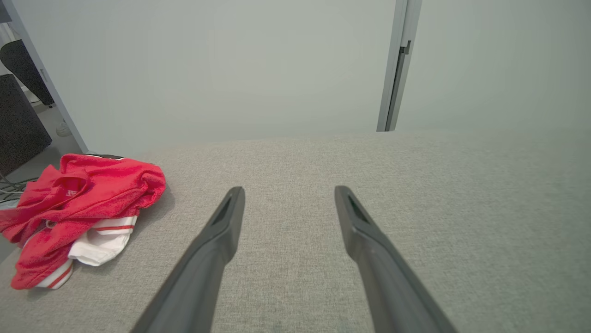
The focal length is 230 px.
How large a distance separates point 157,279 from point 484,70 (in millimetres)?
903

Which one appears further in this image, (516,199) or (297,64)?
(297,64)

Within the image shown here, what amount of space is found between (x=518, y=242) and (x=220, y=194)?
0.316 metres

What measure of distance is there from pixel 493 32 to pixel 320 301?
2.709ft

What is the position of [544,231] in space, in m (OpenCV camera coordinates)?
(0.244, 0.053, 0.209)

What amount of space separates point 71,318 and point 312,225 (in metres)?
0.218

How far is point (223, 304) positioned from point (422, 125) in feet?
2.579

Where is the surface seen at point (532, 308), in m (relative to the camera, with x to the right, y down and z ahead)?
(0.177, 0.098, 0.157)

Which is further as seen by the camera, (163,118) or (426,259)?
(163,118)

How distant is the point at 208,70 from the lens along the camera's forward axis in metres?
0.618

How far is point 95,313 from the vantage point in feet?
0.571

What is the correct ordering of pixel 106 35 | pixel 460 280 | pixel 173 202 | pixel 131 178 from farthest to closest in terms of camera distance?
pixel 106 35
pixel 173 202
pixel 131 178
pixel 460 280

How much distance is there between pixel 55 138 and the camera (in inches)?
55.73

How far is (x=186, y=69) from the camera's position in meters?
0.613

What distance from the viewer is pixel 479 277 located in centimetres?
17.8

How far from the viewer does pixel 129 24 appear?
0.549 m

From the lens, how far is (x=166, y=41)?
575 millimetres

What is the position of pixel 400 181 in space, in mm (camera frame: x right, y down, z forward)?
(132, 5, 284)

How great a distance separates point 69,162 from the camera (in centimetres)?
26.3

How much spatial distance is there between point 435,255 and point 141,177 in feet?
0.981

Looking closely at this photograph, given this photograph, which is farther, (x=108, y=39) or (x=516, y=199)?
(x=108, y=39)

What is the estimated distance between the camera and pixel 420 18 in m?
0.573

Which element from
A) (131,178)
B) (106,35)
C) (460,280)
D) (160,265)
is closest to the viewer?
(460,280)
